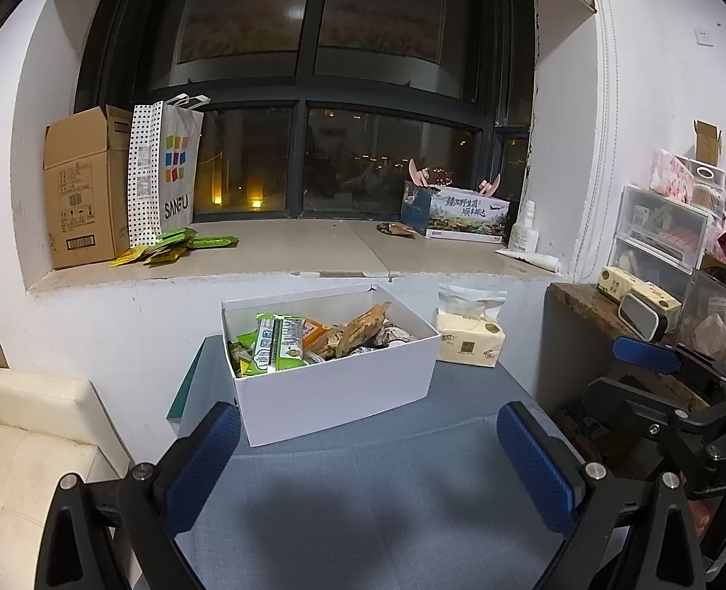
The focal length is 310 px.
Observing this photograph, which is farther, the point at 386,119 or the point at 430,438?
the point at 386,119

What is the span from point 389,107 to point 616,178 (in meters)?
0.772

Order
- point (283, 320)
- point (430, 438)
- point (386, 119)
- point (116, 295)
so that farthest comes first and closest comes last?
point (386, 119) > point (116, 295) > point (283, 320) > point (430, 438)

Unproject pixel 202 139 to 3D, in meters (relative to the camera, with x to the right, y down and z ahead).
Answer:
(-0.553, -0.543, 0.882)

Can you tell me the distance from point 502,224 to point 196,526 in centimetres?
111.5

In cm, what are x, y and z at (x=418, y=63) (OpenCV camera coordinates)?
(19.9, -87.2, 91.9)

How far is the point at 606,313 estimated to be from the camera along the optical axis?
0.585 m

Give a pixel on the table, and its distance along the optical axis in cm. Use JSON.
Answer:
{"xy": [367, 511], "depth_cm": 28.7}

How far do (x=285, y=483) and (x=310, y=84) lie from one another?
42.60 inches

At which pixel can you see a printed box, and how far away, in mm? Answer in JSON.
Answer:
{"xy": [461, 216], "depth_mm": 933}

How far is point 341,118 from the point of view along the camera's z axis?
96.6cm

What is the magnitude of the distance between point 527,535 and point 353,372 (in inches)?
11.89

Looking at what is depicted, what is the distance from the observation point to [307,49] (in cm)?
80.6

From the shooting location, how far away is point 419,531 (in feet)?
0.865

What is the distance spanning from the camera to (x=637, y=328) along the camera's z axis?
491mm

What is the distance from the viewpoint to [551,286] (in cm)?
73.1

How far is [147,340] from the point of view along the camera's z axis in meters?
0.553

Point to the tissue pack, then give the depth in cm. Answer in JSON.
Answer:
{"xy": [471, 340], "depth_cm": 53.8}

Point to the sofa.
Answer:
(27, 450)

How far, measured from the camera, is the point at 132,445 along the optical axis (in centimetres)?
65.8

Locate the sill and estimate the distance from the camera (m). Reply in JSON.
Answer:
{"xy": [301, 247], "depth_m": 0.744}

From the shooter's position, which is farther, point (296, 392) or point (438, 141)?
point (438, 141)
